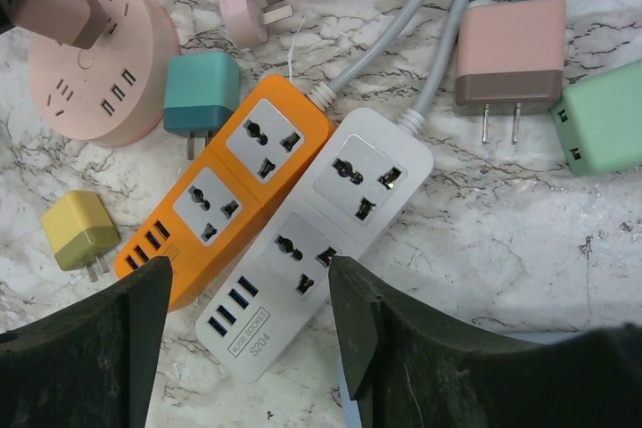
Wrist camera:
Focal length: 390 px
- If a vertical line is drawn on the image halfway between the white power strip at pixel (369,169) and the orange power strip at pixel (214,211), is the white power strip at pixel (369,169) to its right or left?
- right
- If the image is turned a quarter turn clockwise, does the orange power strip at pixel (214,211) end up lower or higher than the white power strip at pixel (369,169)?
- higher
